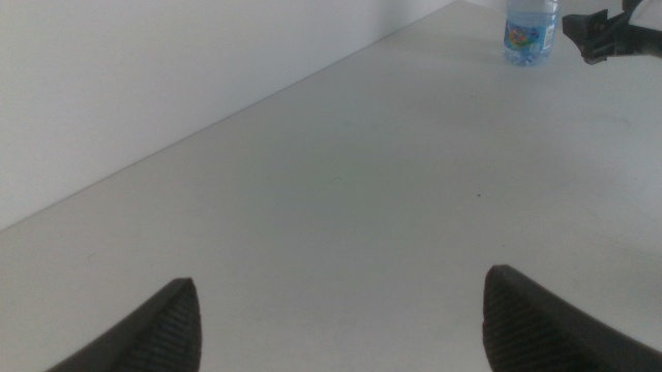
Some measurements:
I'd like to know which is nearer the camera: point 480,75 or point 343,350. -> Point 343,350.
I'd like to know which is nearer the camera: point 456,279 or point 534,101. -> Point 456,279.
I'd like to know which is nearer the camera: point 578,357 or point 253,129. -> Point 578,357.
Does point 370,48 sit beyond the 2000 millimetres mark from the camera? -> No.
